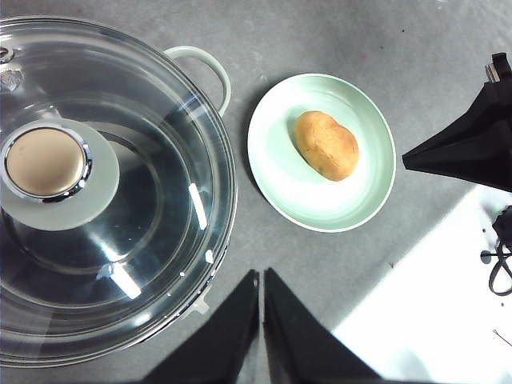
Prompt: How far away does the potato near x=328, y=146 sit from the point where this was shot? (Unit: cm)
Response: approx. 43.6 cm

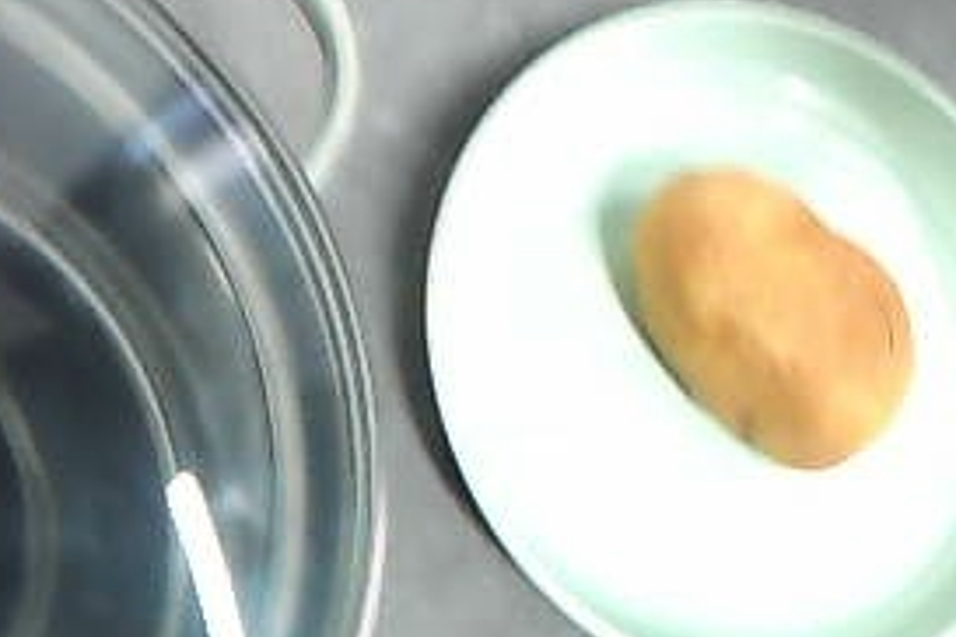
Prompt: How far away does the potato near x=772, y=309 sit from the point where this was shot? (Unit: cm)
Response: approx. 43.6 cm

